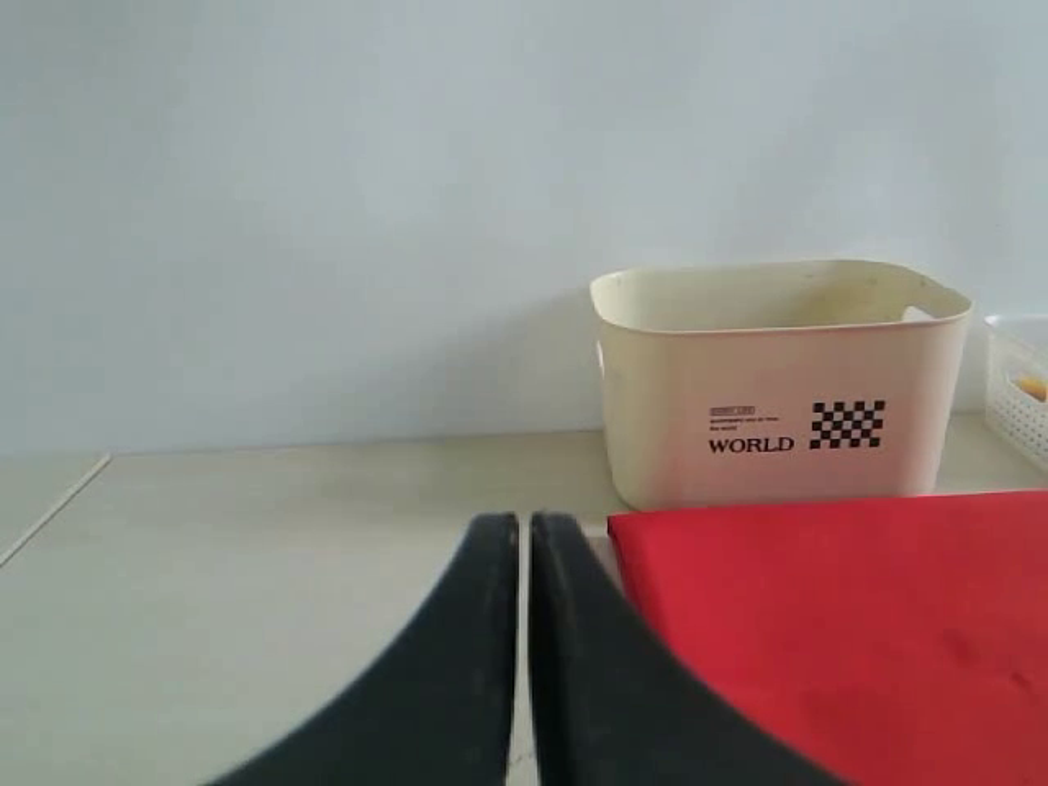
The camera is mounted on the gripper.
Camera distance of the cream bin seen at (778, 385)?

53.0 centimetres.

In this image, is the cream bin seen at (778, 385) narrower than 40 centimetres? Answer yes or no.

Yes.

